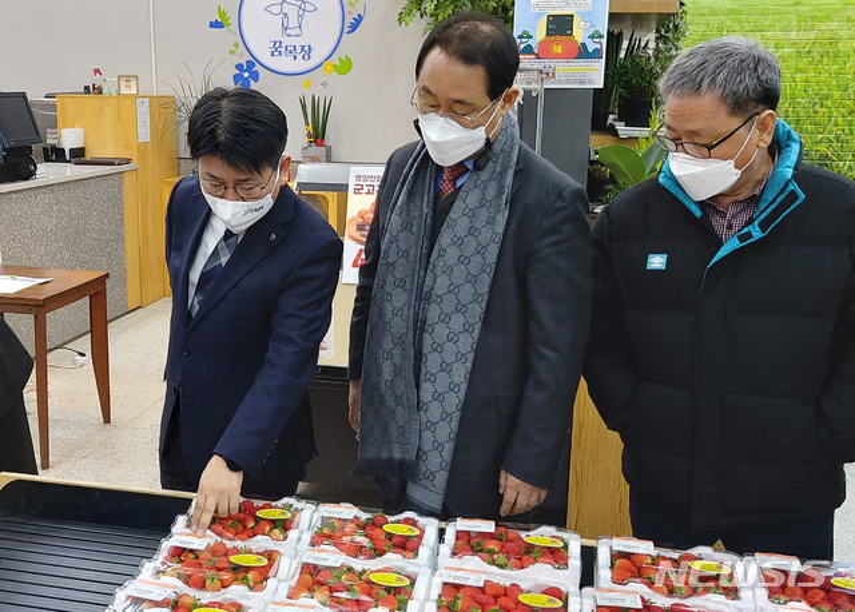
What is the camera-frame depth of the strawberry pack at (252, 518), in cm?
142.5
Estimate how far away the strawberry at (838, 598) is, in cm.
126.0
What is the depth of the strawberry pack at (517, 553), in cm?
135.7
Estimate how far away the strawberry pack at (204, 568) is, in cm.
130.8
